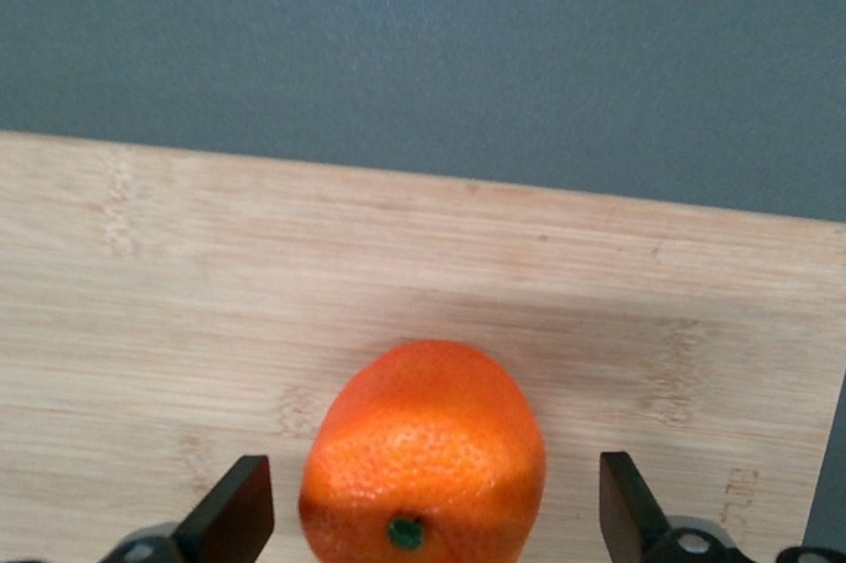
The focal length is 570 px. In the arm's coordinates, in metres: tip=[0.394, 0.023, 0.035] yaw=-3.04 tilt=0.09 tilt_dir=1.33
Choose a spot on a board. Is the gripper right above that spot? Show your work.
Board: pixel (194, 298)
Going straight down, the gripper lands at: (437, 490)
Gap right in the image ~ -0.080 m
Gap up in the image ~ 0.052 m
Image right, in the arm's axes = (cos(yaw), sin(yaw)) = (cos(-3.04), sin(-3.04)) = (-0.995, -0.101)
Image up, in the arm's axes = (-sin(yaw), cos(yaw)) = (0.101, -0.995)
Move = gap right * image right + gap up * image up = -0.080 * (-0.995, -0.101) + 0.052 * (0.101, -0.995) = (0.085, -0.044) m
New position = tip + move = (0.394, 0.023) + (0.085, -0.044) = (0.479, -0.021) m
Distance to move = sqrt(0.085**2 + (-0.044)**2) = 0.096 m
Lined up (within 0.02 m)? 0.096 >= 0.02, so no
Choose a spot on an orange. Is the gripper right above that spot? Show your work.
Orange: pixel (421, 490)
Going straight down, the gripper lands at: (437, 490)
Gap right in the image ~ 0.000 m
Gap up in the image ~ 0.018 m
Image right, in the arm's axes = (cos(yaw), sin(yaw)) = (cos(-3.04), sin(-3.04)) = (-0.995, -0.101)
Image up, in the arm's axes = (-sin(yaw), cos(yaw)) = (0.101, -0.995)
Move = gap right * image right + gap up * image up = 0.000 * (-0.995, -0.101) + 0.018 * (0.101, -0.995) = (0.002, -0.018) m
New position = tip + move = (0.394, 0.023) + (0.002, -0.018) = (0.396, 0.005) m
Distance to move = sqrt(0.002**2 + (-0.018)**2) = 0.018 m
Lined up (within 0.02 m)? 0.018 < 0.02, so yes
